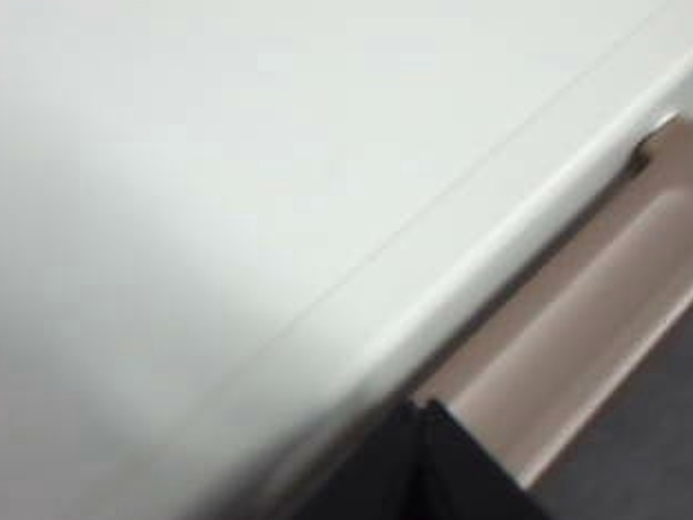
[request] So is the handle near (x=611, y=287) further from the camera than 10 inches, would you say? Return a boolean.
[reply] false
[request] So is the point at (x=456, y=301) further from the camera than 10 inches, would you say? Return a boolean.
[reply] false
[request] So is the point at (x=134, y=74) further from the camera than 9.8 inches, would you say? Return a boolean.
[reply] false
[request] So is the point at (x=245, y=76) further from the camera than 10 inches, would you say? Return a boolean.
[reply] false
